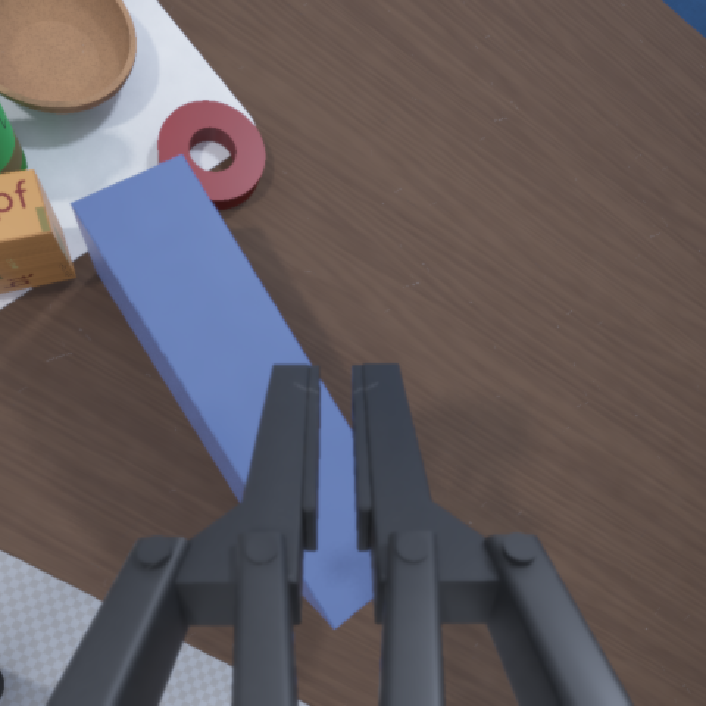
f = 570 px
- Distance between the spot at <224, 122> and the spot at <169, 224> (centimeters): 15
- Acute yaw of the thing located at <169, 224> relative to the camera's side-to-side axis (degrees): 57
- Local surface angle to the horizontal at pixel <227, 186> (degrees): 0
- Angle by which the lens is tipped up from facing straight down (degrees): 21
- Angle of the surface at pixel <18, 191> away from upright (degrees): 90
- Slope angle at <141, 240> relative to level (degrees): 0
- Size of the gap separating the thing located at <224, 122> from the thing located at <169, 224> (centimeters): 2
